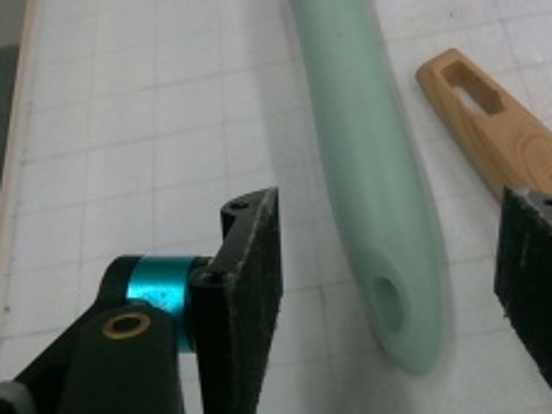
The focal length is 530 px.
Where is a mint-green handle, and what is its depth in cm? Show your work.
Pixel: (383, 216)
Edges: (326, 167), (407, 142)
Size in the image = √((407 − 326)² + (167 − 142)²) = 85 px
Physical size ≈ 2.2 cm
Depth = focal length × physical size ÷ size in the image = 530 × 2.2 ÷ 85 = 13.7 cm
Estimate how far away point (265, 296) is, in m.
0.086
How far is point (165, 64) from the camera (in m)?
0.184
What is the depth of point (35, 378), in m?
0.066
